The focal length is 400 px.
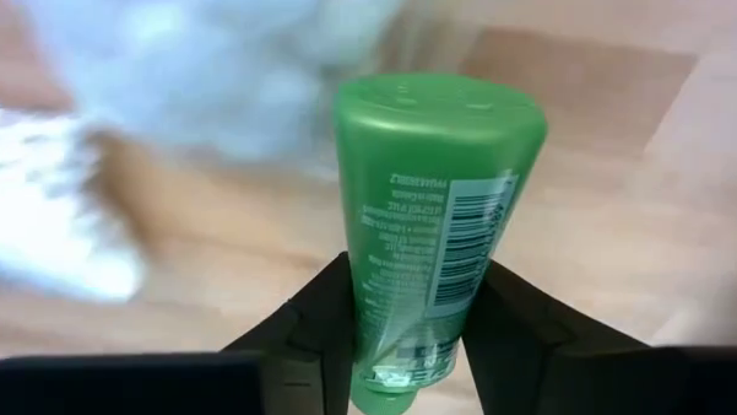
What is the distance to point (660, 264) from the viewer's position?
136mm

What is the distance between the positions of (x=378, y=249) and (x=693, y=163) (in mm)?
102

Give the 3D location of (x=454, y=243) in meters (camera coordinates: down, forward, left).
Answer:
(0.006, 0.066, -0.014)

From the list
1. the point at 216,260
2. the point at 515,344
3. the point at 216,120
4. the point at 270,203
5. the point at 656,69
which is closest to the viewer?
the point at 515,344

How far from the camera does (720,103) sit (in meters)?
0.10

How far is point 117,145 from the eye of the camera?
0.453ft

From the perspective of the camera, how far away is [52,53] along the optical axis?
119mm

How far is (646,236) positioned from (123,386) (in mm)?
147

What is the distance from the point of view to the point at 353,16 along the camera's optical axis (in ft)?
0.31

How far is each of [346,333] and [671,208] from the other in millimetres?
110

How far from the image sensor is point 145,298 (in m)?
0.20

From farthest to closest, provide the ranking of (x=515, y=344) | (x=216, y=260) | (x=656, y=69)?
(x=216, y=260) → (x=656, y=69) → (x=515, y=344)

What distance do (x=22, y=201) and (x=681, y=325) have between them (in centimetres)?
24.5

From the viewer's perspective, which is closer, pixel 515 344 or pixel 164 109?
pixel 515 344

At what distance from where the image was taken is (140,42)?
0.11 metres

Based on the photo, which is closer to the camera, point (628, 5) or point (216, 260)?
point (628, 5)

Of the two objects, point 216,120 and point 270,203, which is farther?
point 270,203

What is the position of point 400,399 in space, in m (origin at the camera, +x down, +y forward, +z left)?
(0.045, 0.094, -0.008)

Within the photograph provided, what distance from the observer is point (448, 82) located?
0.246ft

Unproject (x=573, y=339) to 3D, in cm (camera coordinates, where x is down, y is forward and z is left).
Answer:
(2.1, 6.2, -3.2)

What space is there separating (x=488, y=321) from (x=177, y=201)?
0.12 meters

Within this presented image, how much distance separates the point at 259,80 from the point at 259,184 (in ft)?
0.14

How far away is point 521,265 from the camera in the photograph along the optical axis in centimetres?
14.6
